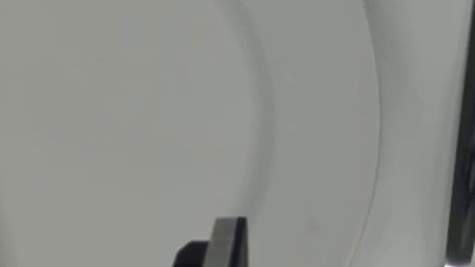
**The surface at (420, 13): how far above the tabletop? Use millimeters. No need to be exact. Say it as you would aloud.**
zero millimetres

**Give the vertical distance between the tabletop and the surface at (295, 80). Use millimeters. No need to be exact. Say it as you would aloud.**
seventeen millimetres

